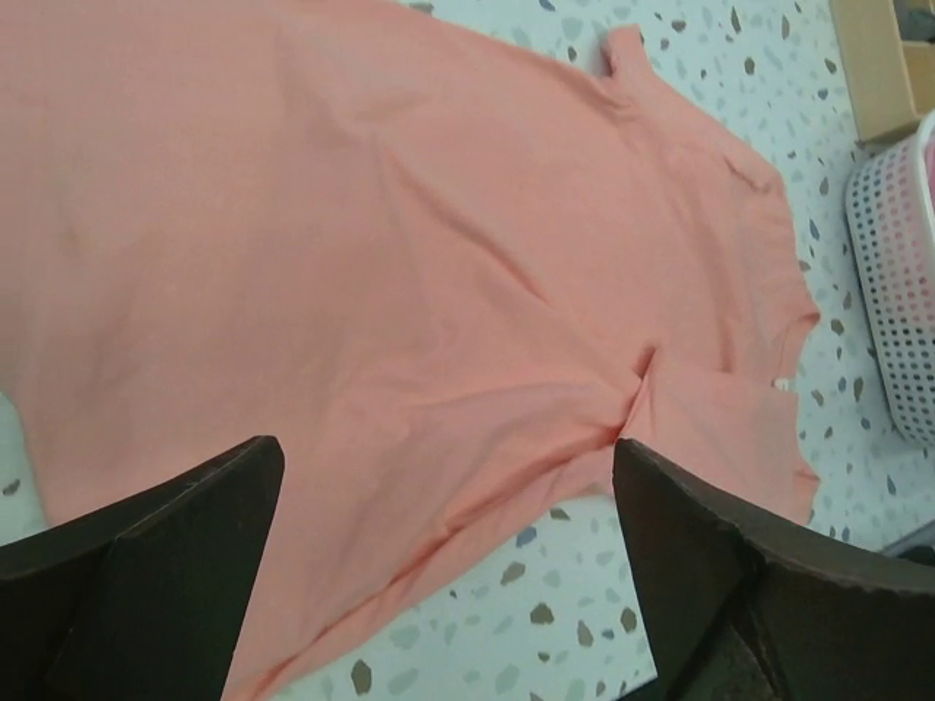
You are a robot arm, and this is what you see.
Input: How much left-right adjustment before the fingers are lined up with the pink cloth seen at (361, 232)? Answer in a sentence.
Output: Compared with the fingertips, the pink cloth seen at (361, 232) sits off to the side by 0.064 meters to the left.
Input: Estimate depth: the pink cloth seen at (361, 232). Answer in a sentence.
Output: The pink cloth seen at (361, 232) has a depth from the camera of 0.366 meters.
